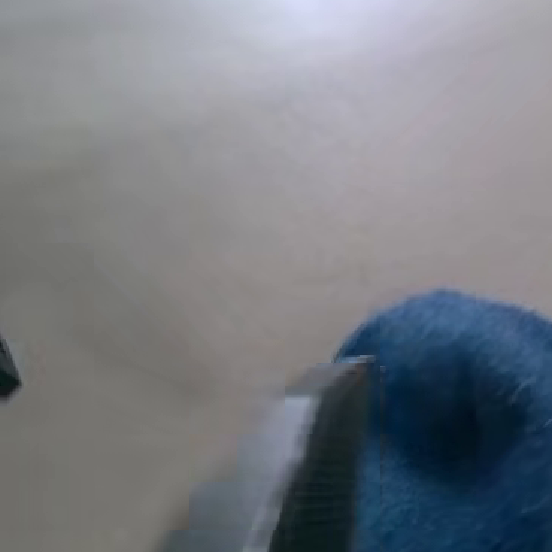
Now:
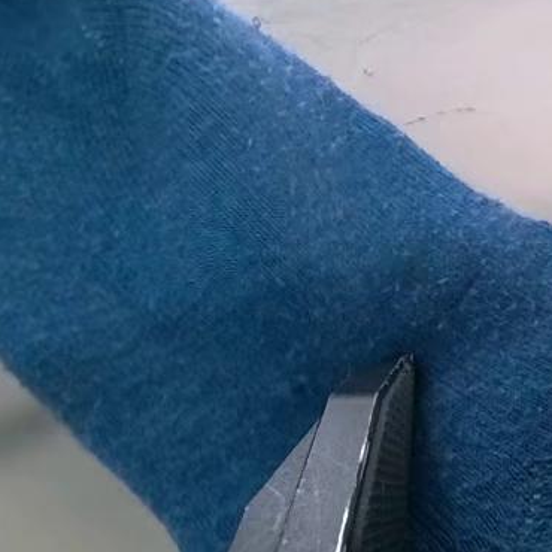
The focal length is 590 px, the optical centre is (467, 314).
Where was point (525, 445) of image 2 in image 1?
moved
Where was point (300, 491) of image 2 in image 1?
moved
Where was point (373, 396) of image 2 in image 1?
on the gripper
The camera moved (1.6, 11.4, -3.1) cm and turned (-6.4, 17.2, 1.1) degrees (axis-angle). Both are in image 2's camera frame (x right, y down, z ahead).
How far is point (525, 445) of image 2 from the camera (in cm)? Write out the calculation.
Match in image 1: it moved, so can't triangulate
Depth ≈ 8.8 cm
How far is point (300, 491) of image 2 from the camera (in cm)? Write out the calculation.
Match in image 1: it moved, so can't triangulate
Depth ≈ 6.5 cm
